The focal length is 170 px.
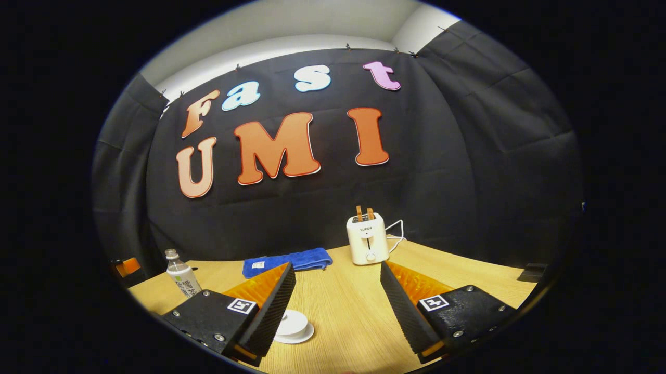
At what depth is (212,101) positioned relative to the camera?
619 millimetres

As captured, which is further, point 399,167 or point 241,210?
point 399,167

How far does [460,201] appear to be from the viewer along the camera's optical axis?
2.170 ft

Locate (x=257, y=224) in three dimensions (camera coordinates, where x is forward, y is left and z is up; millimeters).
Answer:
(688, 340, -169)

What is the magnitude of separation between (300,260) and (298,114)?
2.340ft

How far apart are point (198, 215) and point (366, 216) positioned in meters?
0.786

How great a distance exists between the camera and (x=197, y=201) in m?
0.610

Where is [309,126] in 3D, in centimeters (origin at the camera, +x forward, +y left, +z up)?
(69.6, 10.5, 33.4)

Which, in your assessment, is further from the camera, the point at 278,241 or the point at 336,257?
the point at 278,241

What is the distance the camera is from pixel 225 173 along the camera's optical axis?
65.2 centimetres

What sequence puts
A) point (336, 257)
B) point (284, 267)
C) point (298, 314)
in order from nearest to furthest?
point (284, 267) → point (298, 314) → point (336, 257)

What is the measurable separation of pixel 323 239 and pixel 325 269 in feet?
0.748

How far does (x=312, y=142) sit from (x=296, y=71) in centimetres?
53.9

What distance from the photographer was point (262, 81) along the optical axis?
67.3cm

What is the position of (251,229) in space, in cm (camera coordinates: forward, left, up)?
(68.1, 37.3, -19.8)

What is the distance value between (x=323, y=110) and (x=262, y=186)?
1.593 ft

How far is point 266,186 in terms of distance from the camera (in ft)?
2.263

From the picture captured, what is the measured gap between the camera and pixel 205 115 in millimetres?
613

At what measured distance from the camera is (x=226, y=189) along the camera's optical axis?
654mm

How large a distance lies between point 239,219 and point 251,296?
2.311ft

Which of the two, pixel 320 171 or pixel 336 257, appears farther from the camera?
pixel 320 171

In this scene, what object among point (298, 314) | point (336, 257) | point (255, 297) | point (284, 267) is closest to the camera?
point (255, 297)

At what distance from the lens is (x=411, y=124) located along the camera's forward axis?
0.743 meters
